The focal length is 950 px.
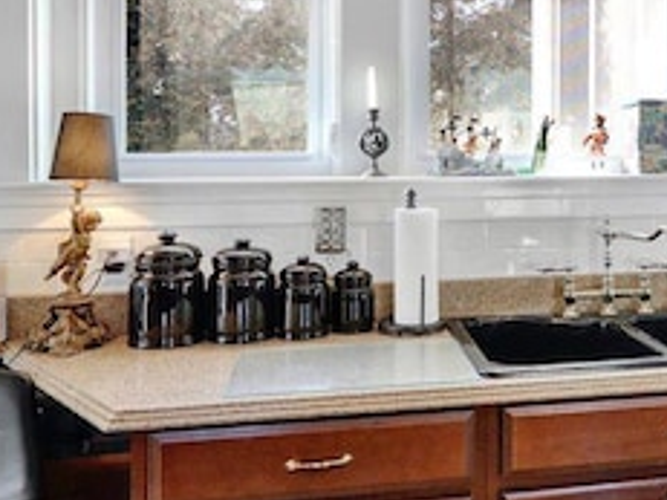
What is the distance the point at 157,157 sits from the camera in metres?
2.66

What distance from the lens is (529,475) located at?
198 centimetres

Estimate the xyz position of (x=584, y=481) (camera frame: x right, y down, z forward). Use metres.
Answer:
(0.53, 0.49, 1.99)

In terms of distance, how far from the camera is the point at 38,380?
2219mm

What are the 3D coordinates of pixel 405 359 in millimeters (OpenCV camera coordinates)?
(170, 242, 2177)

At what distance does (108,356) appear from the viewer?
2364mm

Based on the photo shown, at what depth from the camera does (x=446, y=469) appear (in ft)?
6.45

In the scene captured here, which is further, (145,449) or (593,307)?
(593,307)

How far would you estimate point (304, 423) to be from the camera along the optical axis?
6.36ft

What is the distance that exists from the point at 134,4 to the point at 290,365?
3.59 feet

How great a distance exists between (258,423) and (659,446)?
827 mm

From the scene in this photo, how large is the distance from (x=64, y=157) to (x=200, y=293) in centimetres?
44

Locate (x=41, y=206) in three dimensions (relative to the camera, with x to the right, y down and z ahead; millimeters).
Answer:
(-676, -116, 2542)

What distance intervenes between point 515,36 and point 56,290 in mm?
1368

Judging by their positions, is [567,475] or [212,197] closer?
[567,475]

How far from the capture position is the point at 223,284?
2.41 meters

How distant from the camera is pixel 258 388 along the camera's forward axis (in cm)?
198

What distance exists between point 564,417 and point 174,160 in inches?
50.0

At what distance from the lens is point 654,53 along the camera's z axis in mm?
2696

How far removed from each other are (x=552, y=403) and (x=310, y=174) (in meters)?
1.02

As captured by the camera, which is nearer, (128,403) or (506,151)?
(128,403)
